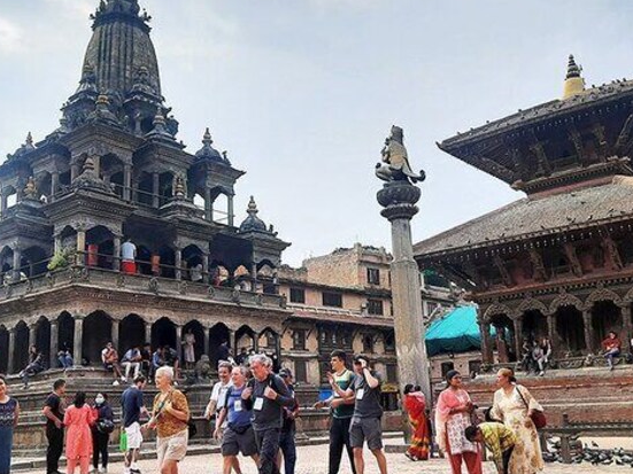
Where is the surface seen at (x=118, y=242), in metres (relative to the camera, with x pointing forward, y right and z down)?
(37.21, -10.35, 0.31)

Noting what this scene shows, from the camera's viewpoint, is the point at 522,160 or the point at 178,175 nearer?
the point at 522,160

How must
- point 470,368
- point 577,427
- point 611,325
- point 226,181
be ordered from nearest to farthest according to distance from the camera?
point 577,427
point 611,325
point 226,181
point 470,368

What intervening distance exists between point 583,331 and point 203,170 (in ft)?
83.2

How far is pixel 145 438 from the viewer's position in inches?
897

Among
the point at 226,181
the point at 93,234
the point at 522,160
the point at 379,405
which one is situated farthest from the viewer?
the point at 226,181

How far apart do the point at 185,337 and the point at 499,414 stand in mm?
30979

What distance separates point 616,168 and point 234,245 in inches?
952

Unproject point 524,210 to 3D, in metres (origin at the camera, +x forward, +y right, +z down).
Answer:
(29.33, 8.62, -1.09)

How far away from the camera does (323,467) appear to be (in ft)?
47.1

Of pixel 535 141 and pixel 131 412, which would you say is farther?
pixel 535 141

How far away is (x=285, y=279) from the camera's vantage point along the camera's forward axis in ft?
174

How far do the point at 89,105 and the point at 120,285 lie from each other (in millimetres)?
14351

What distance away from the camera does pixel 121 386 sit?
30234 millimetres

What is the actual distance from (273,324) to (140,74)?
18.4 m

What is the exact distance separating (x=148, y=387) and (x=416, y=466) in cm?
1967

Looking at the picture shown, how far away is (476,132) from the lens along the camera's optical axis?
30.8 m

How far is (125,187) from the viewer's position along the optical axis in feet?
132

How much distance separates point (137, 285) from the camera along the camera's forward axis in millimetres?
35414

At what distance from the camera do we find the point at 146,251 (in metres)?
40.6

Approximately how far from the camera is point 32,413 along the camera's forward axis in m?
27.3

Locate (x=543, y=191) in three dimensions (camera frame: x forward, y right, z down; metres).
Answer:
(30.47, 9.80, -1.97)

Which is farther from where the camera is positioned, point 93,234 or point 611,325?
point 93,234
